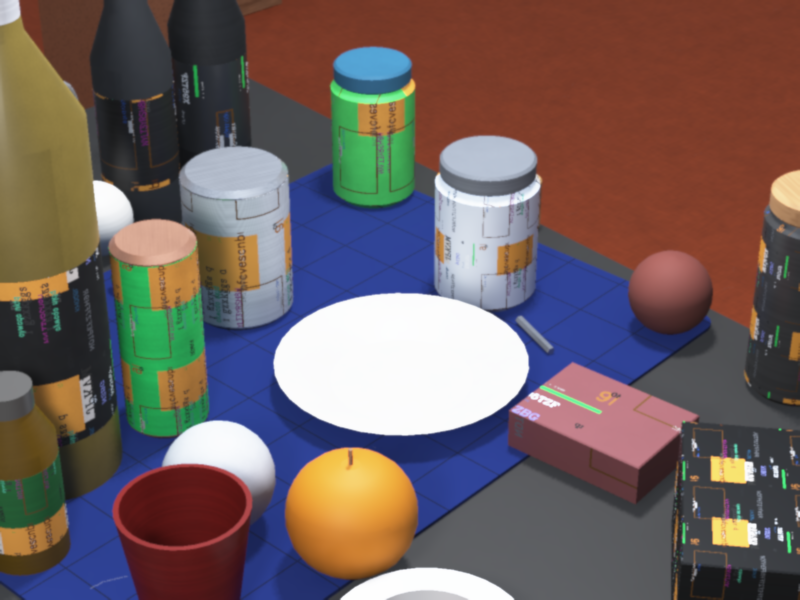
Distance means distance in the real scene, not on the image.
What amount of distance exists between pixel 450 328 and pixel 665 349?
148 mm

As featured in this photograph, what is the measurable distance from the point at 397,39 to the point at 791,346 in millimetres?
2922

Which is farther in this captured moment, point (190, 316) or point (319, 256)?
point (319, 256)

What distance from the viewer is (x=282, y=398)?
1.125 metres

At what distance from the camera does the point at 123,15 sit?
1234 millimetres

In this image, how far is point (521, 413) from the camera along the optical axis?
3.483 feet

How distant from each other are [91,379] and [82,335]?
0.106ft

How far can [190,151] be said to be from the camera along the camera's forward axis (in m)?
1.350

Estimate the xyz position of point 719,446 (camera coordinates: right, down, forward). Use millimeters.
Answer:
(179, 82, 960)

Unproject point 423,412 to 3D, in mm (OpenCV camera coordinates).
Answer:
(15, 73, 1104)

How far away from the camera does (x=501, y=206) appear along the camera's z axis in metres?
1.164

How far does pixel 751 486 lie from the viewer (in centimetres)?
92.9

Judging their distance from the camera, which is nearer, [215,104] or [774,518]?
[774,518]

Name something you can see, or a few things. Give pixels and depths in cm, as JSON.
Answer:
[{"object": "box", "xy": [600, 431], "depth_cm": 104.5}]

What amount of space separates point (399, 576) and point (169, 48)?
19.84 inches

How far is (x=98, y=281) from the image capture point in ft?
3.252

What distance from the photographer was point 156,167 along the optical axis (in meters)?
1.288

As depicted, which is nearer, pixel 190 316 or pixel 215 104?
pixel 190 316
